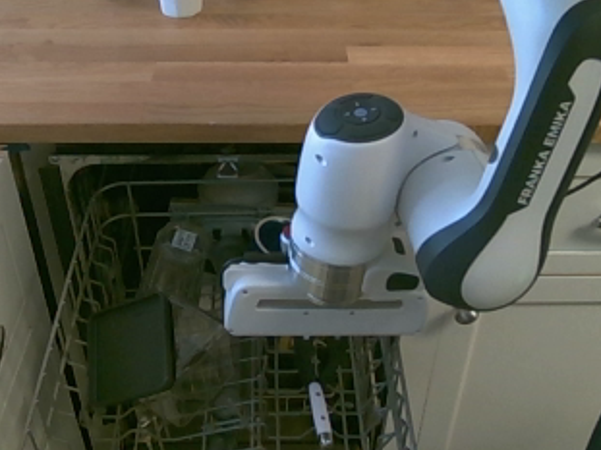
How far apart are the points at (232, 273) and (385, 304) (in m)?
0.150
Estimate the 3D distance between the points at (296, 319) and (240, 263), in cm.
8.4
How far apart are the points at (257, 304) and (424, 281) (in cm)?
21.0
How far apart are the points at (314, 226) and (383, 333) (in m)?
0.169
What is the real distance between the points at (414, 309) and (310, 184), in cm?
13.1
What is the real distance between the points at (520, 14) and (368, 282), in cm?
28.1
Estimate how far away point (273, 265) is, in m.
0.711
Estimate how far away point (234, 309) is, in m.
0.724
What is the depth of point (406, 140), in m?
0.602
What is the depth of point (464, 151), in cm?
62.8
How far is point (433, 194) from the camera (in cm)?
59.7
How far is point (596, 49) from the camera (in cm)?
46.9
